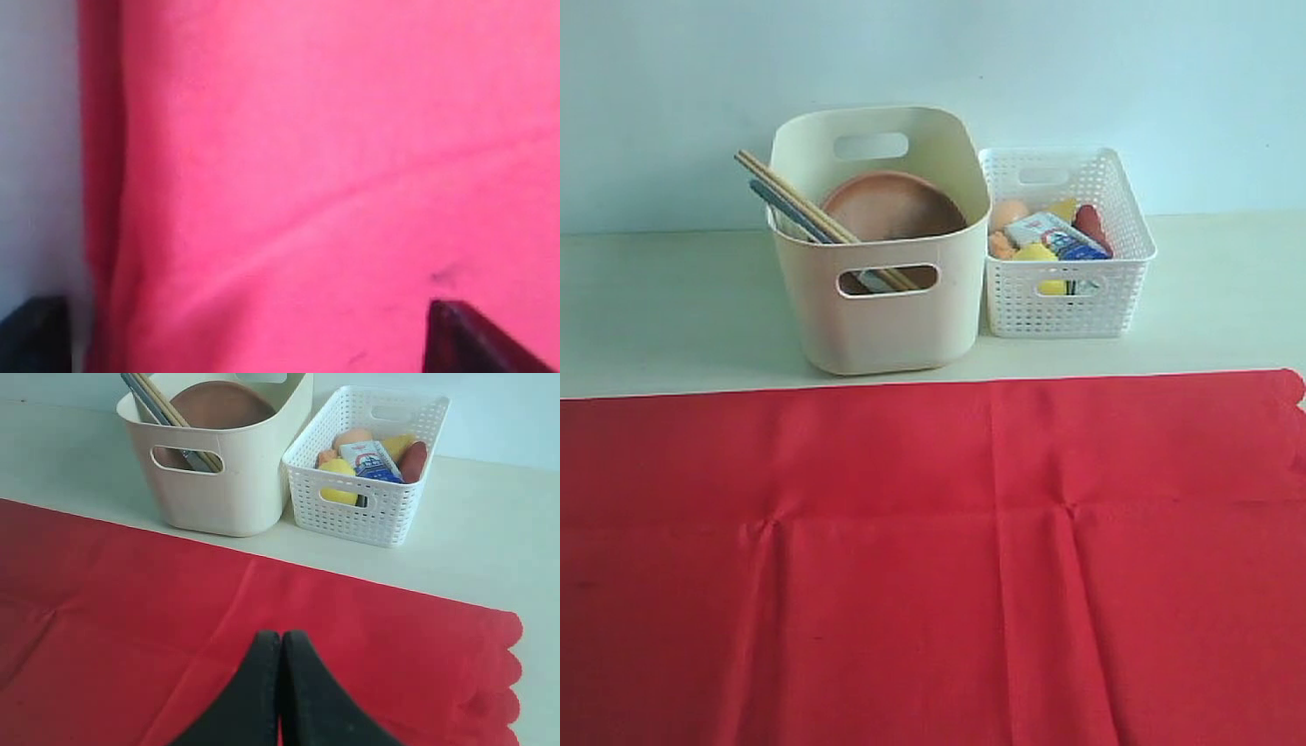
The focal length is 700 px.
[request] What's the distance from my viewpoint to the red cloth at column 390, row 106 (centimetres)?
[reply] 14.7 centimetres.
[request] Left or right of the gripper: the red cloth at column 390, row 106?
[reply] Right.
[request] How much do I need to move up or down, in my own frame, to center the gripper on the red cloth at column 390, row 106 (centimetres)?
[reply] 3.1 centimetres up.
